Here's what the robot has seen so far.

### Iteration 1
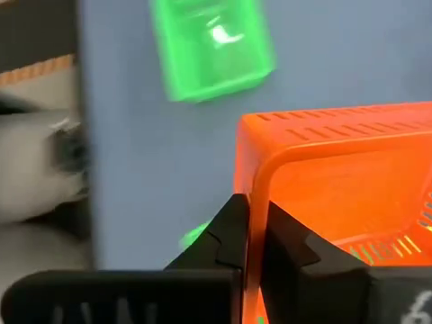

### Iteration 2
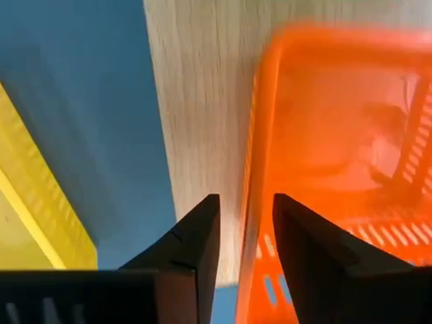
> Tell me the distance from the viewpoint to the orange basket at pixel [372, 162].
about 0.168 metres
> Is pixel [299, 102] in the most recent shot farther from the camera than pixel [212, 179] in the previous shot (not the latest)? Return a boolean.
false
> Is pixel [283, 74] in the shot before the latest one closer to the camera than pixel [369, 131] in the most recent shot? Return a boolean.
false
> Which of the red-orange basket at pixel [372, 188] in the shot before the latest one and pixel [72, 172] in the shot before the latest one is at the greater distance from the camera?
pixel [72, 172] in the shot before the latest one
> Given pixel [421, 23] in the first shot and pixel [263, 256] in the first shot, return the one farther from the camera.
pixel [421, 23] in the first shot
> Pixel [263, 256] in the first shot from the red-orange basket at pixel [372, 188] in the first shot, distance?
about 0.101 metres
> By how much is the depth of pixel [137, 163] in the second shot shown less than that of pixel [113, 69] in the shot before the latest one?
0.230 metres
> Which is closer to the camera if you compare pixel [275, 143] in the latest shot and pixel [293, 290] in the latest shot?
pixel [293, 290] in the latest shot
